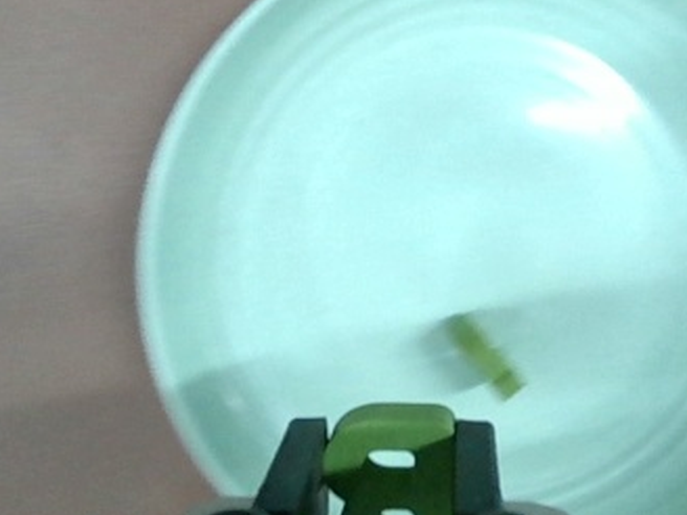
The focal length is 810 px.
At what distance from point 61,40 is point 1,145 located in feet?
0.116

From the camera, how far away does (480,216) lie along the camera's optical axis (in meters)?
0.247

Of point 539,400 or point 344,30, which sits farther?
point 539,400

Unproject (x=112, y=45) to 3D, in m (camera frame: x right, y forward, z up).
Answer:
(-0.067, 0.243, 0.063)

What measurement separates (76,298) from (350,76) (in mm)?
105

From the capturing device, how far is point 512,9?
0.763ft

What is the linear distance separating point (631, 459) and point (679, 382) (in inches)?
1.14

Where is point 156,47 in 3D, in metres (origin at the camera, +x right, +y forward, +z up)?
(-0.055, 0.243, 0.062)

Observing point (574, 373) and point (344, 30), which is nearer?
point (344, 30)

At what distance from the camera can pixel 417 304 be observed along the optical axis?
0.822 feet

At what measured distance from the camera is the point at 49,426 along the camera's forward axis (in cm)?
26.0

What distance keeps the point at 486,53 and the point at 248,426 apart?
0.130 m

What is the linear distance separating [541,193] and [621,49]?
0.050 meters

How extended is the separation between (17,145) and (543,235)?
0.521 ft

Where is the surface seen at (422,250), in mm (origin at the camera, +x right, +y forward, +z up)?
(24, 248, 2)

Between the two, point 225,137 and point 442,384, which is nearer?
point 225,137

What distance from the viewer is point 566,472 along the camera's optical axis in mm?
257

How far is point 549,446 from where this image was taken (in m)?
0.257

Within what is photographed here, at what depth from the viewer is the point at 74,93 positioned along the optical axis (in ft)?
0.804

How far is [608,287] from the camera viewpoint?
0.821ft

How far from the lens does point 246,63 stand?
0.732 ft
